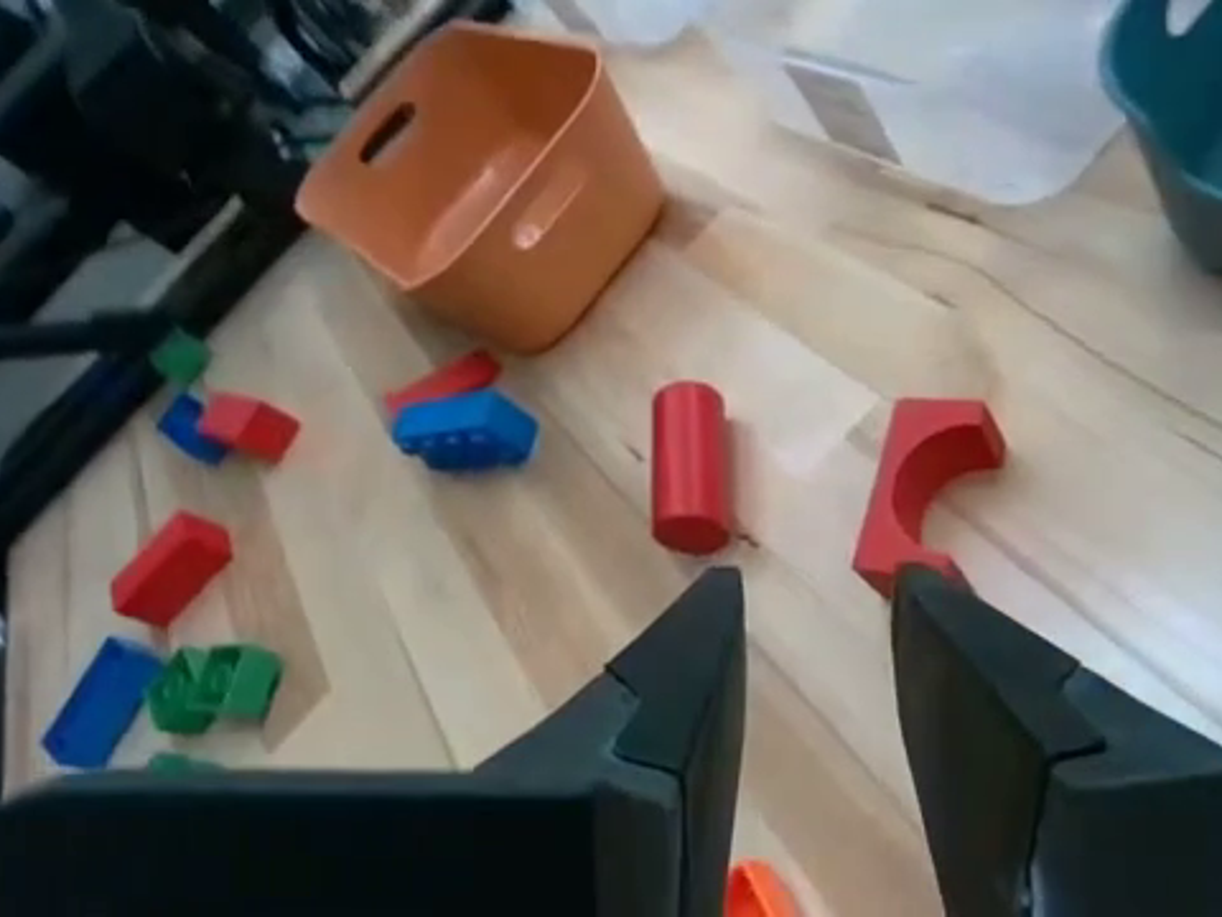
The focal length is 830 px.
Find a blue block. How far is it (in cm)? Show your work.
Position in the image: (87, 729)
Endpoints: (76, 688), (130, 722)
Span in pixels = √((130 − 76)² + (722 − 688)²) = 64 px
Physical span ≈ 3.4 cm
Depth = focal length × physical span ÷ span in pixels = 830 × 3.4 ÷ 64 = 44.1 cm
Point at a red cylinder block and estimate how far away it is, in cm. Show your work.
Position in the image: (693, 523)
Endpoints: (692, 383), (692, 554)
Span in pixels = 554 − 383 = 171 px
Physical span ≈ 6.6 cm
Depth = focal length × physical span ÷ span in pixels = 830 × 6.6 ÷ 171 = 32.0 cm
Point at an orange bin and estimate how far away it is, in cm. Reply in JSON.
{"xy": [482, 182], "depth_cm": 53.1}
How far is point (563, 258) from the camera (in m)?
0.39
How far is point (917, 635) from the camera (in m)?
0.09
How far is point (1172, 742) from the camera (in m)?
0.06
